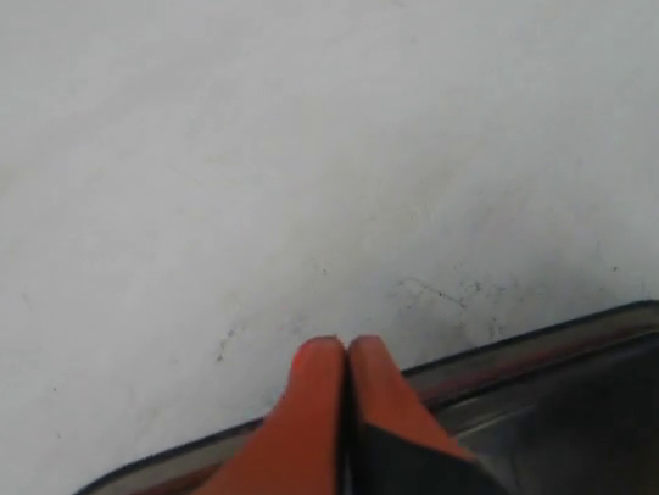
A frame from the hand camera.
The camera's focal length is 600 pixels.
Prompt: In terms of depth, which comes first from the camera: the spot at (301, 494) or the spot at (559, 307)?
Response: the spot at (301, 494)

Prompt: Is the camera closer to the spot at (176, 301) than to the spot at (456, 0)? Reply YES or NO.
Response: YES

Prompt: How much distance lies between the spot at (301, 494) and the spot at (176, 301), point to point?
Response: approximately 17.5 centimetres

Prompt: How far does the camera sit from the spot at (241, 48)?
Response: approximately 30.2 centimetres

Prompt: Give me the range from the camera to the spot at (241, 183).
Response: approximately 26.5 centimetres

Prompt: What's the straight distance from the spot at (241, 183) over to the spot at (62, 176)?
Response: approximately 7.2 centimetres

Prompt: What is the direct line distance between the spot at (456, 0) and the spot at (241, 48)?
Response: approximately 14.2 centimetres

